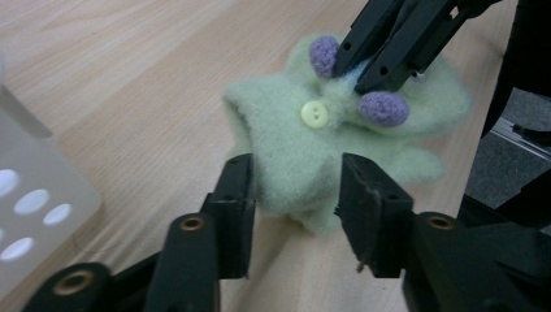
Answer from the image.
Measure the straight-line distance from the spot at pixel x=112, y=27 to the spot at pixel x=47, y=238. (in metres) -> 0.136 meters
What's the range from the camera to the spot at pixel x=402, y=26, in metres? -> 0.102 meters
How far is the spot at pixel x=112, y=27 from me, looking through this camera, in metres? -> 0.179 meters
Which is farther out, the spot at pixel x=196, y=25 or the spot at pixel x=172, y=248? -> the spot at pixel x=196, y=25
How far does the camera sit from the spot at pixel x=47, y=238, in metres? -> 0.104 meters
